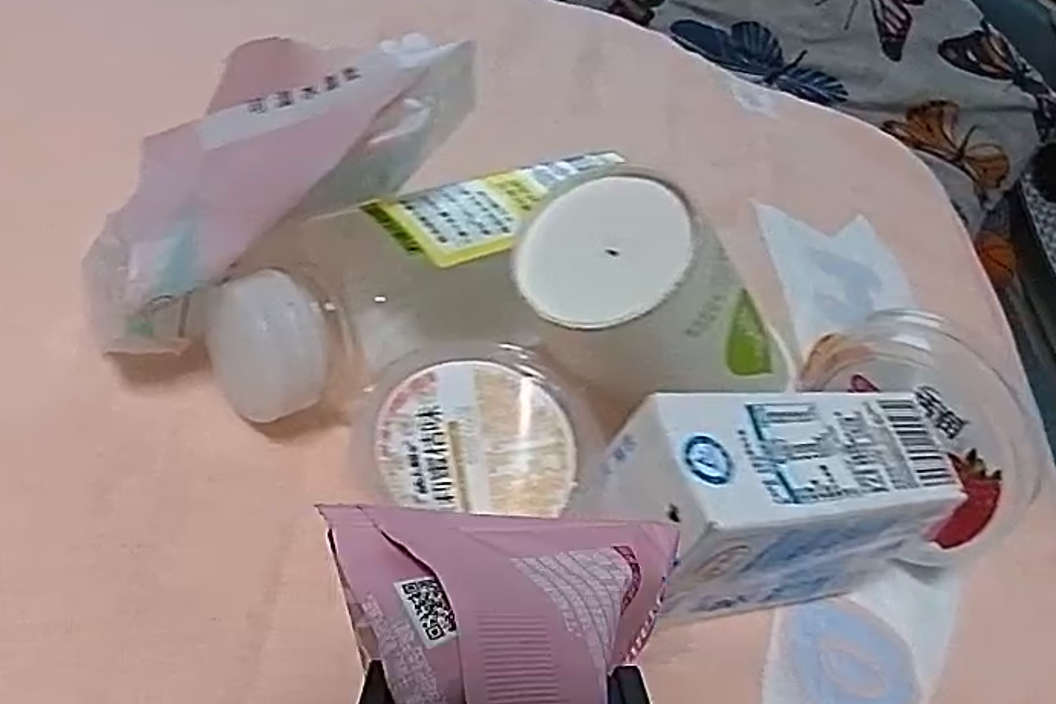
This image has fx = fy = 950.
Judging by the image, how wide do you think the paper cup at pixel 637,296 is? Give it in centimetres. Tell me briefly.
The paper cup at pixel 637,296 has a width of 5.3 centimetres.
